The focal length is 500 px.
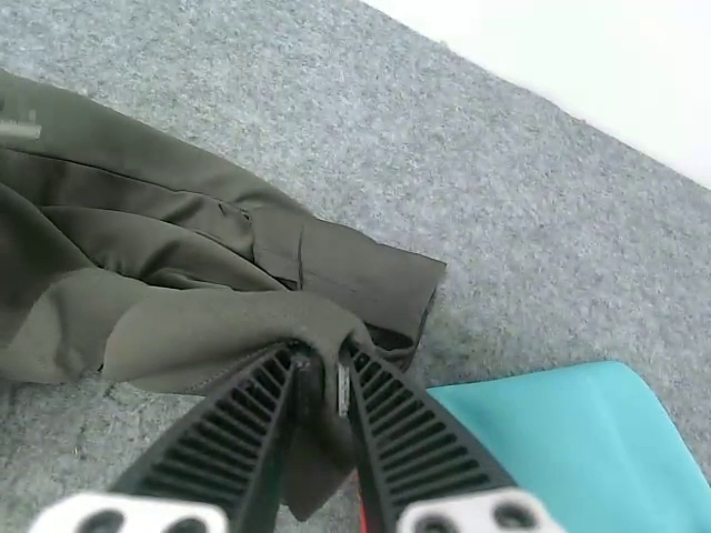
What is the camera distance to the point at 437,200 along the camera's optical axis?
1.247 feet

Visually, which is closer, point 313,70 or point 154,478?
point 154,478

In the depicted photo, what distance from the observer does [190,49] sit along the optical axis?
1.198 ft

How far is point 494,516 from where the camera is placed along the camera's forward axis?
74 mm

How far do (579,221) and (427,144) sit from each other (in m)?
0.141

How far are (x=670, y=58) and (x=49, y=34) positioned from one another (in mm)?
458

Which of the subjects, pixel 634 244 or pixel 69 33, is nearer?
pixel 69 33

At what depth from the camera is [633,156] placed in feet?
1.517

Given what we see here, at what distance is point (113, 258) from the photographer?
0.232 m

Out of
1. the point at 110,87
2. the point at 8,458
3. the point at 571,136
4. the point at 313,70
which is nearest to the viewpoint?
the point at 8,458

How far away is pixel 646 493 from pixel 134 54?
1.373ft

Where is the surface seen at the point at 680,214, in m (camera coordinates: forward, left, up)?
(0.451, -0.282, 0.047)

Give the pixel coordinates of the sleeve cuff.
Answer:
[382, 282]

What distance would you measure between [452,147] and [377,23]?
0.422 ft

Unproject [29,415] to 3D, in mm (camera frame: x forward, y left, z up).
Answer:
(258, 173, -77)

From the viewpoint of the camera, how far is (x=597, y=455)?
0.273 metres

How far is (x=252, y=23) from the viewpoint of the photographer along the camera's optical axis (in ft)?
1.279

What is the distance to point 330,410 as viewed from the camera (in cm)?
12.9
